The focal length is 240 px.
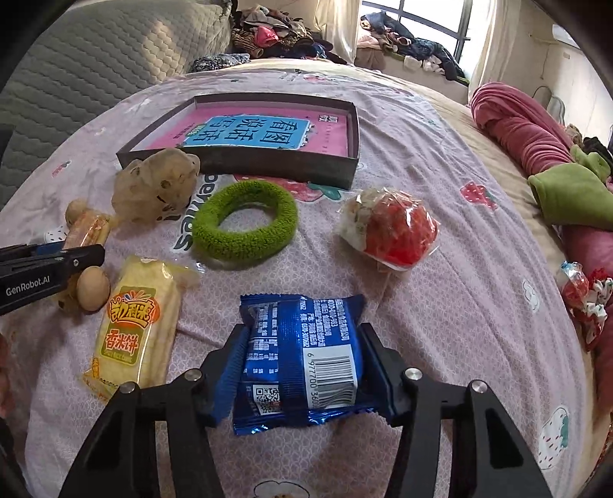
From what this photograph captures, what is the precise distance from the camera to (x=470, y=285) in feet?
0.50

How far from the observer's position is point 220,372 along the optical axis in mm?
77

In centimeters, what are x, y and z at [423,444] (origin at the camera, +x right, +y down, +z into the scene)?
(3.2, 4.7, 4.3)

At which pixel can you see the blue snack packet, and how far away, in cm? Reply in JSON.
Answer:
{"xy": [303, 358], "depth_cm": 9.6}

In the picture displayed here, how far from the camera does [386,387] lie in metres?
0.07

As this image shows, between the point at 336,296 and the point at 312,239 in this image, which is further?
the point at 312,239

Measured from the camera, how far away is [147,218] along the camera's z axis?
0.554 feet

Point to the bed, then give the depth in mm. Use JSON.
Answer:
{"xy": [441, 307], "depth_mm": 140}

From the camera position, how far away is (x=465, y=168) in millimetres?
292

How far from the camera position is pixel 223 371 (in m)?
0.08

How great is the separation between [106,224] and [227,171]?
136 millimetres

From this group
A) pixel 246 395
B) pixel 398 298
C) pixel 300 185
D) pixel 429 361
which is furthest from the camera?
pixel 300 185

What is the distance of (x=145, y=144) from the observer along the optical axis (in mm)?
253

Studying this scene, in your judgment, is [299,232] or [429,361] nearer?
[429,361]

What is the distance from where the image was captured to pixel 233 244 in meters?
0.14

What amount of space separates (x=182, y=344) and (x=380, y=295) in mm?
121

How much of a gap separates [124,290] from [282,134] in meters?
0.28

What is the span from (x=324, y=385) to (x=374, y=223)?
91 mm

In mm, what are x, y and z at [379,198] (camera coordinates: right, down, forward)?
(45, -42, 133)
